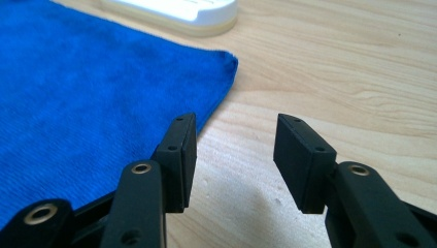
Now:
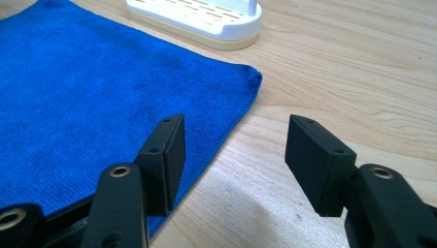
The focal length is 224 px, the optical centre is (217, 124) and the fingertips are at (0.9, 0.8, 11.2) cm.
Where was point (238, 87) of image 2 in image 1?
[215, 73]
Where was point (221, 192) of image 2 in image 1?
[198, 182]
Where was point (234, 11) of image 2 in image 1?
out of view
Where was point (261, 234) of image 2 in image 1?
[240, 221]
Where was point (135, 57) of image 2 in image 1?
[108, 49]
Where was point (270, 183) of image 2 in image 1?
[249, 169]
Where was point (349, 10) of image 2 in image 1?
out of view
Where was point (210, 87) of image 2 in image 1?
[187, 75]
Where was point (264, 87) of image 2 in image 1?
[242, 72]
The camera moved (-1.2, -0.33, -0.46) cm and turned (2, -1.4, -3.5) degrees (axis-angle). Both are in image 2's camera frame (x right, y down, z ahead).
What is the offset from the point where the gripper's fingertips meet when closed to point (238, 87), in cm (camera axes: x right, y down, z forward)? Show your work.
Same point in image 1: (215, 73)
Lens distortion: small
Without the rotation = (215, 73) rotated by (-2, 1.4, 3.5) degrees = (223, 81)
Shift in x = 223 − 238 = -15 px
Pixels from centre = 223 − 217 = 6 px
Depth = (focal length × move right − pixels from centre × move ahead) ÷ shift = (224 × (-1.2) − 6 × (-0.46)) ÷ (-15) = (-268.8 − (-2.76)) ÷ (-15) = -266.04 ÷ (-15) = 17.7 cm
Right of the camera = (x − centre x) × depth ÷ focal length = (238 − 217) × 17.7 ÷ 224 = 1.7 cm
Down from the camera = (y − centre y) × depth ÷ focal length = (87 − 124) × 17.7 ÷ 224 = -2.9 cm
From the fingertips = (right, down, depth) − fingertips = (1.7, -2.9, 17.7) − (0.9, 0.8, 11.2) = (0.8, -3.7, 6.5) cm
Would the fingertips close on that exact spot? no
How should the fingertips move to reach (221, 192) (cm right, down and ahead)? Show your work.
Same point in image 1: (198, 182)
Lens distortion: small
Without the rotation = (198, 182) rotated by (-2, 1.4, 3.5) degrees = (200, 189)
Shift in x = 200 − 221 = -21 px
Pixels from centre = 200 − 217 = -17 px
Depth = (focal length × move right − pixels from centre × move ahead) ÷ shift = (224 × (-1.2) − (-17) × (-0.46)) ÷ (-21) = (-268.8 − 7.82) ÷ (-21) = -276.62 ÷ (-21) = 13.2 cm
Right of the camera = (x − centre x) × depth ÷ focal length = (221 − 217) × 13.2 ÷ 224 = 0.2 cm
Down from the camera = (y − centre y) × depth ÷ focal length = (192 − 124) × 13.2 ÷ 224 = 4.0 cm
From the fingertips = (right, down, depth) − fingertips = (0.2, 4.0, 13.2) − (0.9, 0.8, 11.2) = (-0.7, 3.2, 2.0) cm
Would the fingertips close on that exact spot? no
